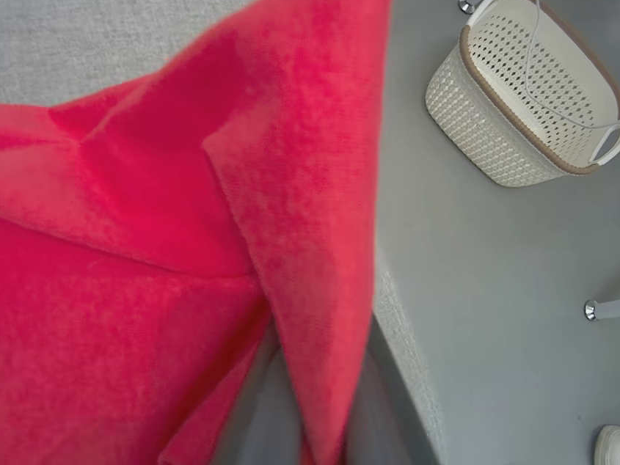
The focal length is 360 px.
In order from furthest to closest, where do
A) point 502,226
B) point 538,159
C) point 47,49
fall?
point 502,226
point 538,159
point 47,49

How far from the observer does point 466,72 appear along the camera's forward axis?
1.838 ft

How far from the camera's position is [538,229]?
2.224 feet

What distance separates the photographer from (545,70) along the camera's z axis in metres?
0.66

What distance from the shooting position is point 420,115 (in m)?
0.66

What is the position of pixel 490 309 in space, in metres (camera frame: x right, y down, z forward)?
(0.306, 0.131, 0.611)

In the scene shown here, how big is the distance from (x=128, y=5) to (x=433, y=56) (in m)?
0.66

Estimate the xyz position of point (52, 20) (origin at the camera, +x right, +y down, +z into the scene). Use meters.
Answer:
(-0.115, -0.095, 0.155)

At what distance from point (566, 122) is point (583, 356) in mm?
432

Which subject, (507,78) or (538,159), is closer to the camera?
(538,159)

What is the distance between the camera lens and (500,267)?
2.089 feet

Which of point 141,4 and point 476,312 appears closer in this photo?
point 141,4

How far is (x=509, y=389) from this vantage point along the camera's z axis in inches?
23.07

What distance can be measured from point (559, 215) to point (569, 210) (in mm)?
30

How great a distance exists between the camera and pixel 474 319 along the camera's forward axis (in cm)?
59.8

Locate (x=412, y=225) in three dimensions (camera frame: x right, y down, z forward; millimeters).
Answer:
(172, -12, 604)

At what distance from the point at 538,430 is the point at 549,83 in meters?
0.61

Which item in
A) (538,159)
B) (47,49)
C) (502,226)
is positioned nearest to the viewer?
(47,49)

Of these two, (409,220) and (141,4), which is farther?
(409,220)

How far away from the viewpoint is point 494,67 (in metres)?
0.69

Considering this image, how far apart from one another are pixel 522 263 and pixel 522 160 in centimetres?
18.8

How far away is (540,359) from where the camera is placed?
2.017 ft

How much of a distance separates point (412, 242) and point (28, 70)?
54.1 centimetres
